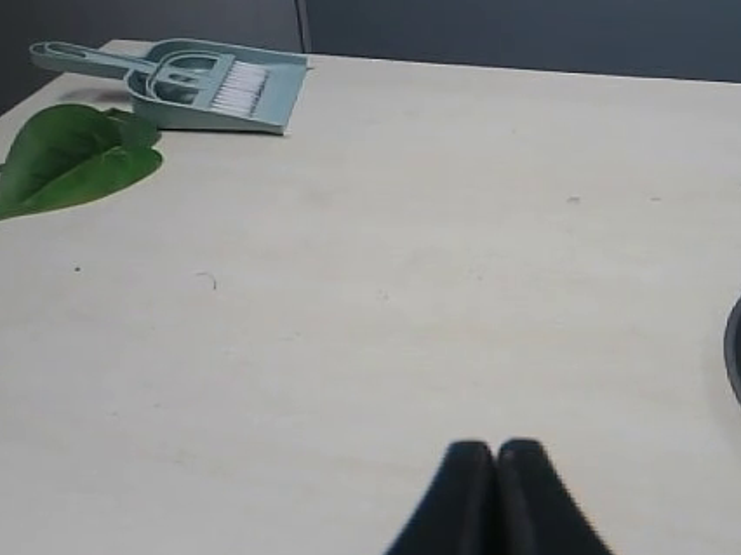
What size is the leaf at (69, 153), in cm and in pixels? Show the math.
Real span ≈ 9.5 cm
Edges: (3, 169), (157, 134)
Span in pixels = √((157 − 3)² + (169 − 134)²) = 158 px
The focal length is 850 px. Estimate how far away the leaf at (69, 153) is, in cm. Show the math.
Depth = focal length × real span / span in pixels = 850 × 9.5 / 158 = 51.1 cm
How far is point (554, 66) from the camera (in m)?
0.992
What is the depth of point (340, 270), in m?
0.450
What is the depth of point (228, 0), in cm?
104.6
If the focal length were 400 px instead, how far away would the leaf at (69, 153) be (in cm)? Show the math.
Depth = focal length × real span / span in pixels = 400 × 9.5 / 158 = 24.1 cm
